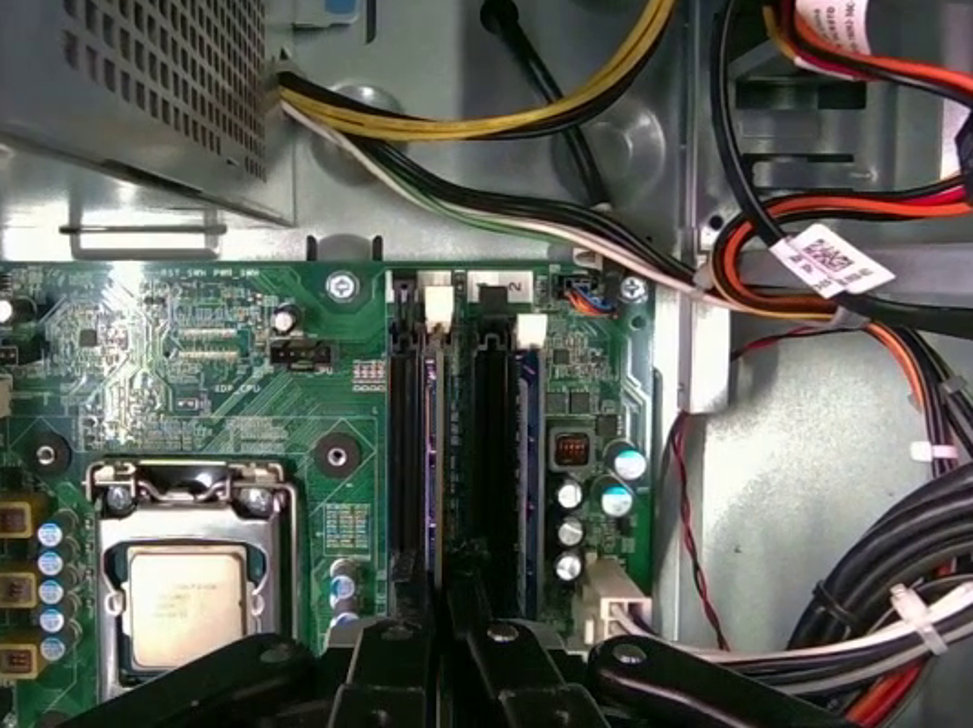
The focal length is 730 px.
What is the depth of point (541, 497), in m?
0.155
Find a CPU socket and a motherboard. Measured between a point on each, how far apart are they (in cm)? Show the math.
CPU socket: pixel (196, 535), depth ≈ 18.0 cm
Motherboard: pixel (90, 473), depth ≈ 18.1 cm
Difference across the image ≈ 3.1 cm
Depth difference = 18.1 - 18.0 = 0.1 cm
Distance = √(difference across the image² + depth difference²) = √(3.1² + 0.1²) = 3.1 cm
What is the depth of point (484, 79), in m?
0.189
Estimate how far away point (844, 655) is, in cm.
13.2
